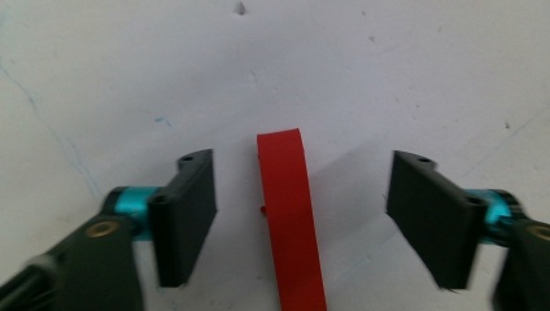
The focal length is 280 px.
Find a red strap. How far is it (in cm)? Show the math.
Position in the image: (289, 211)
Edges: (268, 225), (312, 219)
Size in pixels = √((312 − 268)² + (225 − 219)²) = 44 px
Actual size ≈ 1.5 cm
Depth = focal length × actual size / size in pixels = 280 × 1.5 / 44 = 9.5 cm
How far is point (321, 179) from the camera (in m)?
0.11
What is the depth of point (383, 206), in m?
0.11
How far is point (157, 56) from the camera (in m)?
0.12
